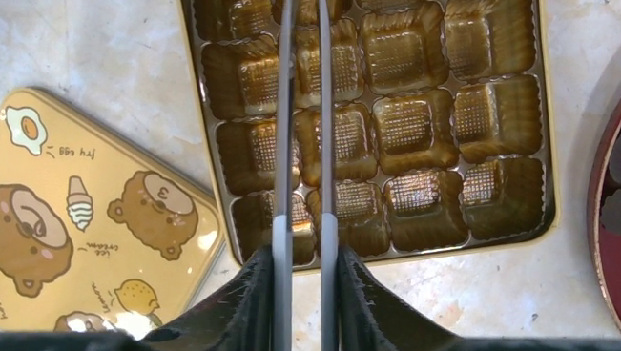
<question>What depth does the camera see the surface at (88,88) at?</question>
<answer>29.4 centimetres</answer>
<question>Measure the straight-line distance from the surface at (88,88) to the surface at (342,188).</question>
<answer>19.5 centimetres</answer>
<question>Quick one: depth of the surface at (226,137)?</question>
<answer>23.6 centimetres</answer>
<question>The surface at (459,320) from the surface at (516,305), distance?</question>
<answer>4.0 centimetres</answer>
